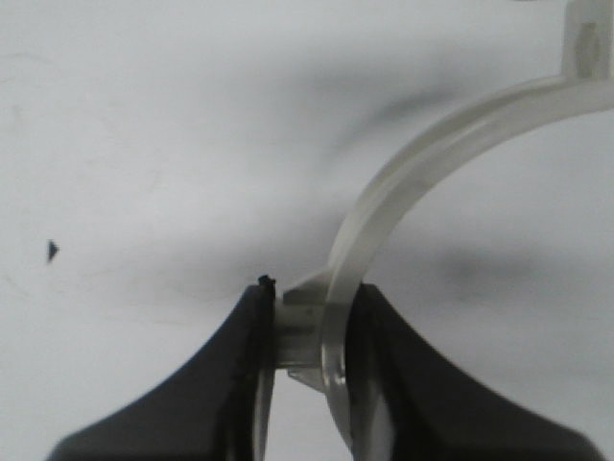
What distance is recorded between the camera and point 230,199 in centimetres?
19.5

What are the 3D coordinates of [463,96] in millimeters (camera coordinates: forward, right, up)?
(185, 61, 44)

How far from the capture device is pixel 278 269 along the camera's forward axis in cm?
19.9

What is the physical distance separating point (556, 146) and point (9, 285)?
23.5cm

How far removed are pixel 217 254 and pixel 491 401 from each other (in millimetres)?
144

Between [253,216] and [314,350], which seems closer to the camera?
[314,350]

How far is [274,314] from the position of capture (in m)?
0.120

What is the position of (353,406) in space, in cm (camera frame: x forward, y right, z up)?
(11.5, 1.1, -4.8)

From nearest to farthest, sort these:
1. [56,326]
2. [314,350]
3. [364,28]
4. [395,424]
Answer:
[395,424] → [314,350] → [364,28] → [56,326]

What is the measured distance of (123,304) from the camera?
20.4cm

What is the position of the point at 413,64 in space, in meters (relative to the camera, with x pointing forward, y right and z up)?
(0.183, 0.041, 0.056)

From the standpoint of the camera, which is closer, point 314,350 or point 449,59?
point 314,350

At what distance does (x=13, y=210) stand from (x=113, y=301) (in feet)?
0.184

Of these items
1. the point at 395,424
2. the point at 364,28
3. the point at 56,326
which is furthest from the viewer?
the point at 56,326

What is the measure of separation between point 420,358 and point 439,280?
11.7 centimetres

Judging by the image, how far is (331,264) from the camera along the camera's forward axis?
0.126m

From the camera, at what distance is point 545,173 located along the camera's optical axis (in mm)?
188

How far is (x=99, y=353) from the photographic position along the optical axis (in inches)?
8.20

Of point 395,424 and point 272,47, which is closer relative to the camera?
point 395,424

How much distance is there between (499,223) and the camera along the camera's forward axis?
7.55 inches

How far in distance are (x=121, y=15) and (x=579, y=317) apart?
221 mm

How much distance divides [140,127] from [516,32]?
15.1 centimetres

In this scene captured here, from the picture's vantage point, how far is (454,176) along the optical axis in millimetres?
190
